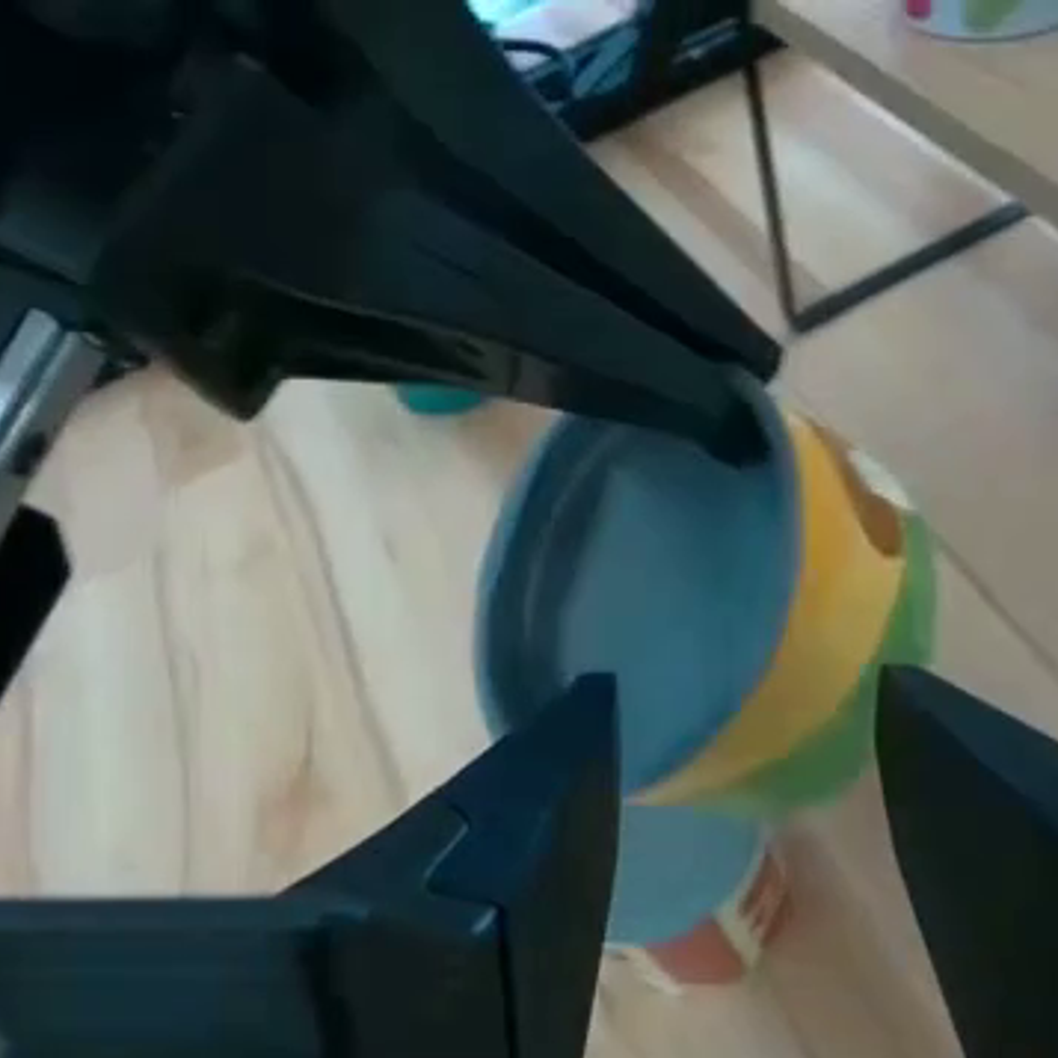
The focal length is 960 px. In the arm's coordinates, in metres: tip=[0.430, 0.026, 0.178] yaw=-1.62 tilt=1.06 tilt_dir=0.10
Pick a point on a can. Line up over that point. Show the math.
Can: at (691, 609)
Spot straight below the gripper: (769, 773)
Gap right in the image ~ -0.009 m
Gap up in the image ~ 0.028 m
Image right, in the arm's axes = (cos(yaw), sin(yaw)) = (cos(-1.62), sin(-1.62)) = (-0.049, -0.999)
Image up, in the arm's axes = (-sin(yaw), cos(yaw)) = (0.999, -0.049)
Move = gap right * image right + gap up * image up = -0.009 * (-0.049, -0.999) + 0.028 * (0.999, -0.049) = (0.028, 0.008) m
New position = tip + move = (0.430, 0.026) + (0.028, 0.008) = (0.458, 0.034) m
Distance to move = sqrt(0.028**2 + 0.008**2) = 0.029 m
Already lined up (within 0.02 m)? 0.029 >= 0.02, so no
